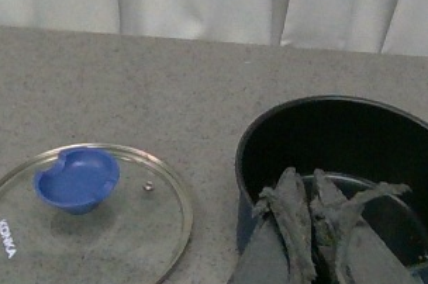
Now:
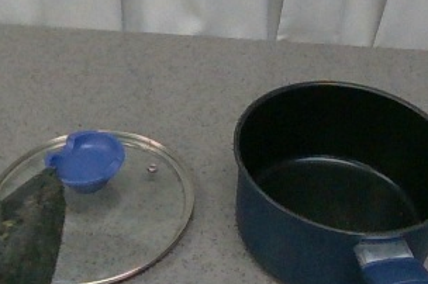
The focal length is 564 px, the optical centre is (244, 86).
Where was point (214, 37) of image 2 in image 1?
[215, 41]
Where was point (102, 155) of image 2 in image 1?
[95, 174]
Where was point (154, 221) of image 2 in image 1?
[150, 244]
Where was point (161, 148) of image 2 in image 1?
[158, 163]
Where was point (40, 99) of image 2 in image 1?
[32, 107]
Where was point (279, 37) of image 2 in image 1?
[283, 42]
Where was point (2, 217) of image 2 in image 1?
on the gripper
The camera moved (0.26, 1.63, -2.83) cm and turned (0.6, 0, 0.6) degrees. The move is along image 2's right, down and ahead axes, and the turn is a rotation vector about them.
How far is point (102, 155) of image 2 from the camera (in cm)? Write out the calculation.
In image 1: (95, 174)
Lens distortion: small
Corrected for the turn = (95, 174) rotated by (-0.6, 0, -0.6) degrees = (96, 182)
Disparity in y = 182 - 155 = 27 px
Pixels from centre = 182 - 86 = 96 px
Depth = (focal length * move down - pixels from centre * move ahead) / disparity = (564 * 1.63 - 96 * (-2.83)) / 27 = (919.32 - (-271.68)) / 27 = 1191 / 27 = 44.1 cm
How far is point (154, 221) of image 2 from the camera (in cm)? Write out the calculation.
In image 1: (150, 244)
Lens distortion: small
Corrected for the turn = (150, 244) rotated by (-0.6, 0, -0.6) degrees = (151, 251)
Disparity in y = 251 - 221 = 30 px
Pixels from centre = 251 - 86 = 165 px
Depth = (focal length * move down - pixels from centre * move ahead) / disparity = (564 * 1.63 - 165 * (-2.83)) / 30 = (919.32 - (-466.95)) / 30 = 1386.27 / 30 = 46.2 cm
